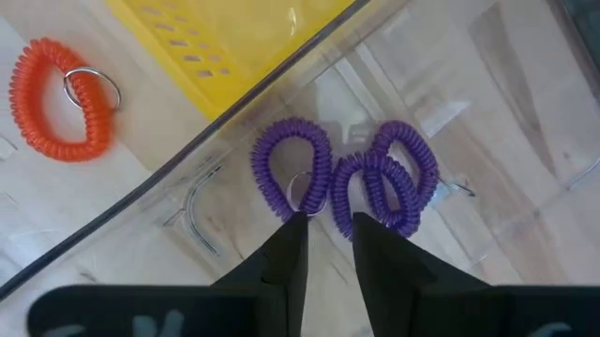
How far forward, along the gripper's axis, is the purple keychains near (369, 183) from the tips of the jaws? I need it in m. 0.054m ahead.
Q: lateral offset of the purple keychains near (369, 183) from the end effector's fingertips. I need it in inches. Estimate: 1.0in to the right.
